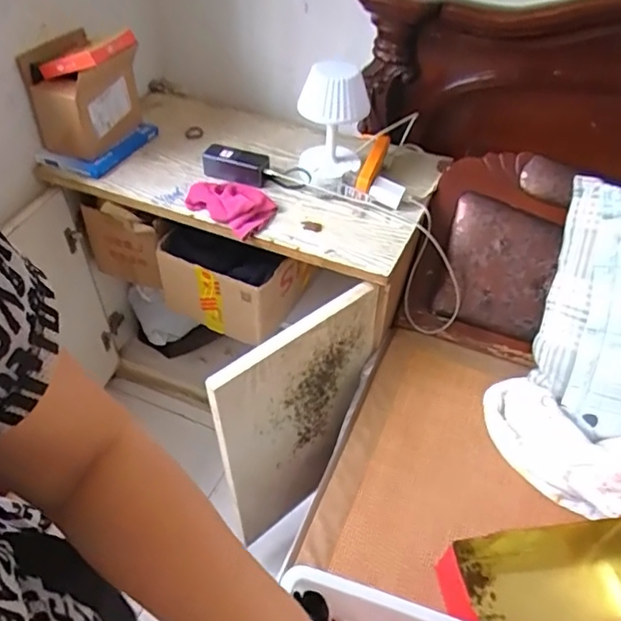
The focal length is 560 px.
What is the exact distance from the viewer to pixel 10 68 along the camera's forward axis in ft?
3.457

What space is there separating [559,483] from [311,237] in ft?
1.941

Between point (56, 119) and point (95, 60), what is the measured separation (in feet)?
0.509

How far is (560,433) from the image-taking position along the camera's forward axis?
922 mm

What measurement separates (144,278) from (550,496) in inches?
37.46

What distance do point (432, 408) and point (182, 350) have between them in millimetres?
768

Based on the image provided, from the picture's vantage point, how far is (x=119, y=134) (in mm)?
1207

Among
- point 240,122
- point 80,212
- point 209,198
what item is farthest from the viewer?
point 240,122

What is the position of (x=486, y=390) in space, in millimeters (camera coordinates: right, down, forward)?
(327, 149, 1047)

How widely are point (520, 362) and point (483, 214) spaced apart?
0.987 feet

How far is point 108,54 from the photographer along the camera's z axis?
103.4 cm

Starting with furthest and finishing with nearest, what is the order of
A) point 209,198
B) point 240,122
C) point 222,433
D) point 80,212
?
1. point 240,122
2. point 80,212
3. point 209,198
4. point 222,433

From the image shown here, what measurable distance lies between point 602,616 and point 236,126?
3.867 ft

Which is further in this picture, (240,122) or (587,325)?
(240,122)

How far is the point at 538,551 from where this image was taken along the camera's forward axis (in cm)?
86.9

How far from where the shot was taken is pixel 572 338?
99.1cm

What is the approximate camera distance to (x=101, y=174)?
1.148m

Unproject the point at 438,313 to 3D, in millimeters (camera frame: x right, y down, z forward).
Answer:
(264, 5, 1158)

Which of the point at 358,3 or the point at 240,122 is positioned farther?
the point at 240,122

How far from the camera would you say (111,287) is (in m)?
1.463

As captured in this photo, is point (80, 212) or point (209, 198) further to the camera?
point (80, 212)

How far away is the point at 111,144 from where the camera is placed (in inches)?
46.34

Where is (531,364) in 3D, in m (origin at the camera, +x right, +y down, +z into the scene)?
(0.433, 0.106, 1.100)
